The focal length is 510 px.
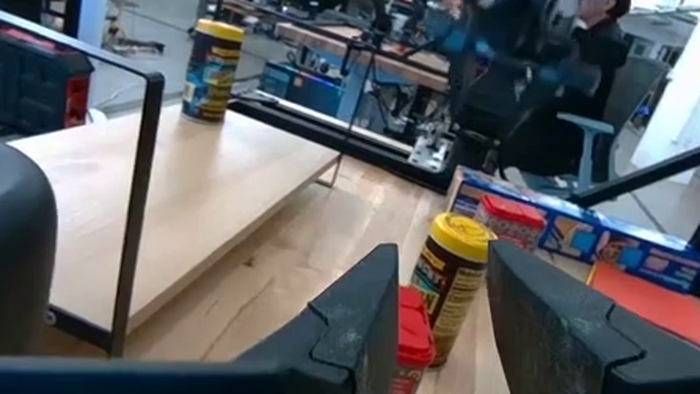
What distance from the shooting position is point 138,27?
347.9cm

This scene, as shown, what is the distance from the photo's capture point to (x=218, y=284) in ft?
1.353

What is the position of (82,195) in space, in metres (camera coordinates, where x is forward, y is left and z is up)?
(0.382, 0.192, 0.002)

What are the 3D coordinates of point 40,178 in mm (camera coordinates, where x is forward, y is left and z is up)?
(153, 89, 6)

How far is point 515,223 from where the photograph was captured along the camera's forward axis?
1.827ft

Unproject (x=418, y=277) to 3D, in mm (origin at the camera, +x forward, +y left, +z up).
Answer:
(365, -50, -57)

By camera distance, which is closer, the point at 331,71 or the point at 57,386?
the point at 57,386

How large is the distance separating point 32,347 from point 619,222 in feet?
2.224

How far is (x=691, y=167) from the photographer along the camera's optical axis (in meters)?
0.656

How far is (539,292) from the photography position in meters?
0.077

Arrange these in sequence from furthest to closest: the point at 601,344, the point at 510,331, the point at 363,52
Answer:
the point at 363,52 > the point at 510,331 > the point at 601,344

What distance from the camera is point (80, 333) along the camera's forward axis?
0.939 feet

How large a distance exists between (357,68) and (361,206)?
62.43 inches

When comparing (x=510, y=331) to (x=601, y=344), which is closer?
(x=601, y=344)

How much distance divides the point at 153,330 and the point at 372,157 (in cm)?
48.6

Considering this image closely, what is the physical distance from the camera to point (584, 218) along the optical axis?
0.635 meters

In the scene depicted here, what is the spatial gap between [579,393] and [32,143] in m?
0.472

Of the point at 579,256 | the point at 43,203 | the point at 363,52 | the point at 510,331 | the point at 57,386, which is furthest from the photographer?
the point at 363,52

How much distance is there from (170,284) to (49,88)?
7.000 ft

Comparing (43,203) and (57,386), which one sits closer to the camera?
(57,386)

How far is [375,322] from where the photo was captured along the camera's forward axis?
71 mm

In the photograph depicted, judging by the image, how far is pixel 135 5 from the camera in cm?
352.5

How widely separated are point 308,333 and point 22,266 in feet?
0.364
